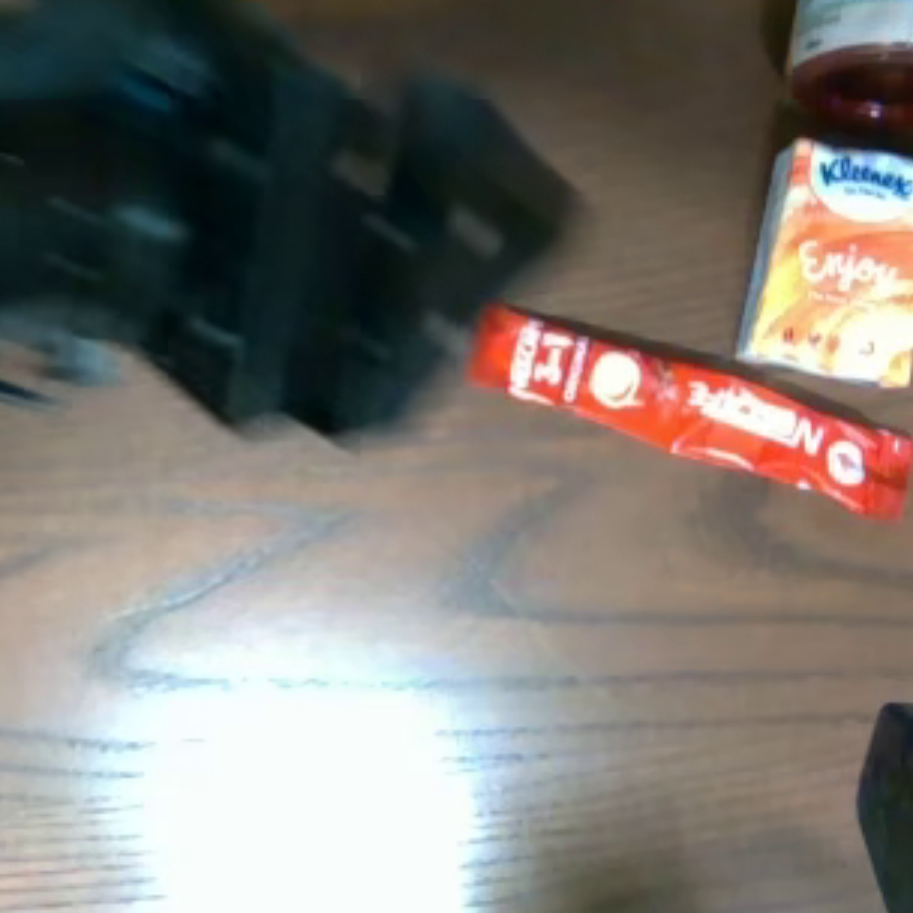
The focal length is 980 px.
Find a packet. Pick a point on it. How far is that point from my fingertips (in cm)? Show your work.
Where the fingertips would meet: pixel (349, 801), depth ~ 9.5 cm
Packet: pixel (845, 262), depth ~ 31.1 cm
Ahead = object depth - fingertip depth = 31.1 - 9.5 = 21.6 cm
Right of the fingertips ~ 15.8 cm
Down from the fingertips ~ -9.3 cm
Straight-line distance = sqrt(ahead**2 + right**2 + down**2) = sqrt(21.6**2 + 15.8**2 + (-9.3)**2) = 28.3 cm
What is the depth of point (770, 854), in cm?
34.4
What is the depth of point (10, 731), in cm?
37.4
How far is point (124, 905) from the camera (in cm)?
37.0
